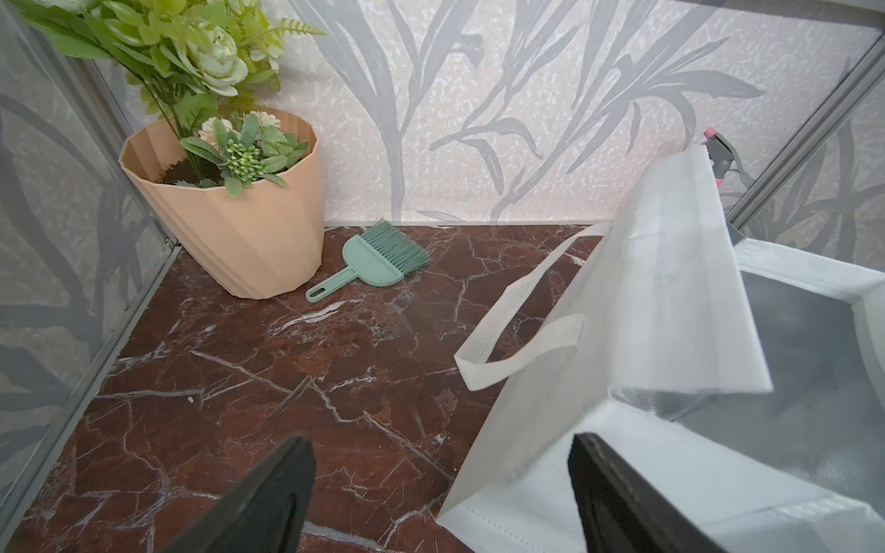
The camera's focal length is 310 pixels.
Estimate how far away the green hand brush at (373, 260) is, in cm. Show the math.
True span ≈ 18.7 cm
Edge pixels: (307, 299), (410, 239)
Span in the image = √((410 - 307)² + (299 - 239)²) = 119 px
Depth = focal length × true span / span in the image = 310 × 18.7 / 119 = 48.7 cm
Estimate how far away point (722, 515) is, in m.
0.121
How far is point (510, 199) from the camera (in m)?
0.634
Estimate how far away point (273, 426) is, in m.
0.334
